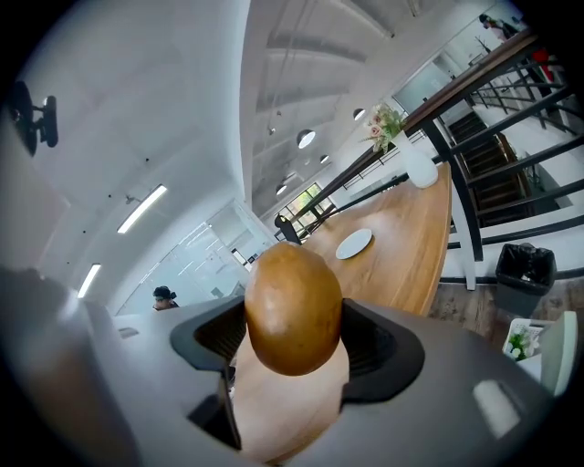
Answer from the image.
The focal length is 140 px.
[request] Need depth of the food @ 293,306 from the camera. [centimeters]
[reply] About 7 centimetres
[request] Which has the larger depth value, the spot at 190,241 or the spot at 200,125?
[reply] The spot at 190,241
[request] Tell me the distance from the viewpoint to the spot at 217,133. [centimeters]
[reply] About 190 centimetres
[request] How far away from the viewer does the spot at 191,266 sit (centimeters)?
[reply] About 279 centimetres
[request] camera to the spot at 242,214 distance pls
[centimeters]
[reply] About 352 centimetres
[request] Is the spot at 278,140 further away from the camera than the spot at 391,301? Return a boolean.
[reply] True
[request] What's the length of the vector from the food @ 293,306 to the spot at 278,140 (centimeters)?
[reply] About 514 centimetres
